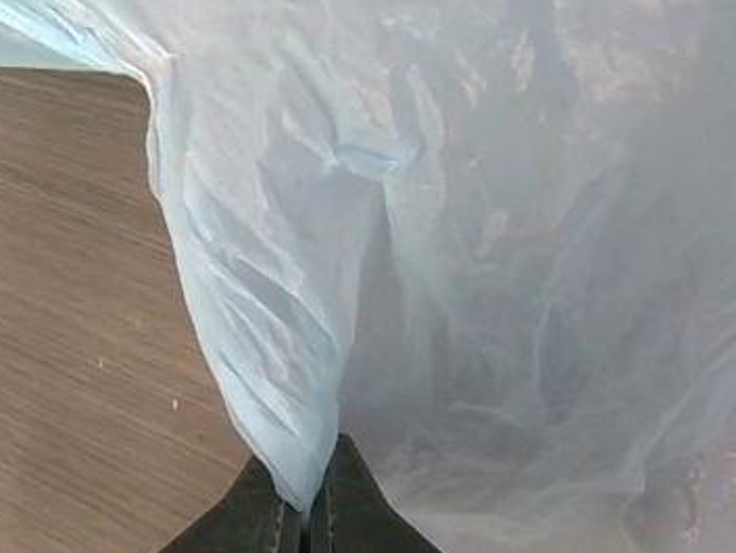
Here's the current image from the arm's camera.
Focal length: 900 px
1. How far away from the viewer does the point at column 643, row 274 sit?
approximately 25.5 centimeters
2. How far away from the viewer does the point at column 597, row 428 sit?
approximately 26.1 centimeters
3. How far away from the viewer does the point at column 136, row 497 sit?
approximately 32.4 centimeters
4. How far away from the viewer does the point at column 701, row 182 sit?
approximately 25.0 centimeters
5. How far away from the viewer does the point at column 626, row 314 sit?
approximately 25.6 centimeters
